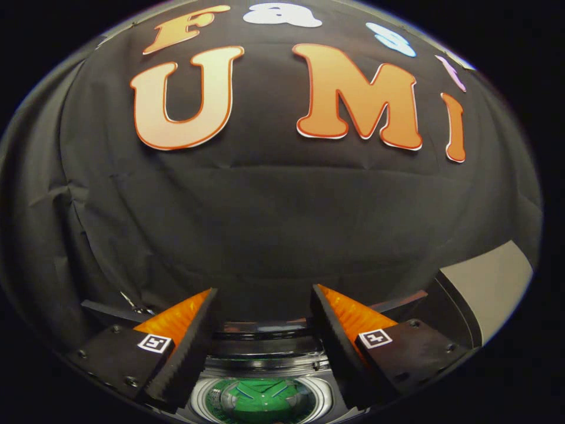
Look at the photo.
For this image, determine the depth of the black cloth booth wall @ (x=259, y=224).
Answer: I'd say 457mm.
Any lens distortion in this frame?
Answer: Yes, it's strong fisheye distortion, with black corners around the curved view.
What is the distance between the camera and pixel (x=276, y=284)?
Answer: Looks like 544mm.
At what distance from the camera does pixel (x=263, y=77) appear?
Answer: Estimated at 296mm.
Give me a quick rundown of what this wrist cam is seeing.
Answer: A fisheye view of dark, creased fabric with large cutout letters at the top, including an orange-toned "UMI" and a partly visible row above it. Two gripper fingers with orange wedge-shaped parts and small square markers come in from the bottom. A green rounded object sits between them at the bottom edge, and a grey panel is off to the right.
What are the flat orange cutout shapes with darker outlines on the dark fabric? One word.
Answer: Letters
Compute the depth of pixel (x=146, y=178) in camera coordinates.
Answer: Maybe 384mm.
